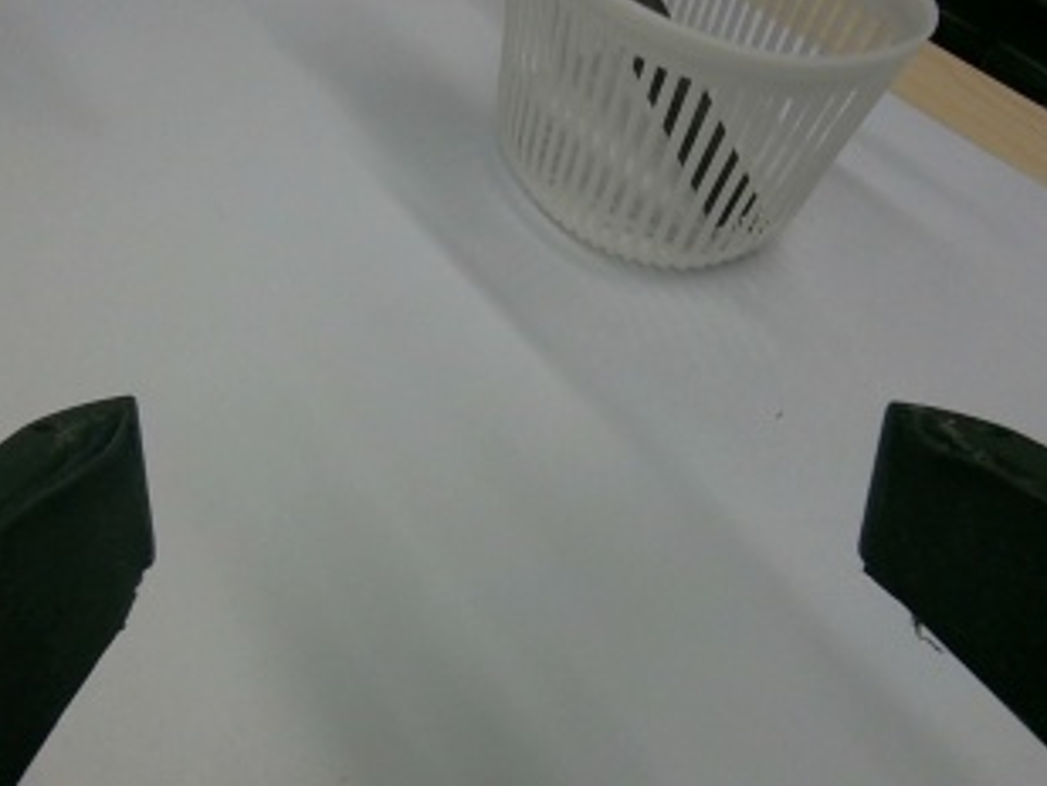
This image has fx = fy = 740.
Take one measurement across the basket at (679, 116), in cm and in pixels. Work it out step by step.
Physical size: about 12.5 cm
Opposite edges: (499, 120), (862, 120)
Apparent size = 862 - 499 = 363 px
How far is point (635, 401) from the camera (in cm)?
24.3
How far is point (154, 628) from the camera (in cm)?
19.6
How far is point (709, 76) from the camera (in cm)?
20.2
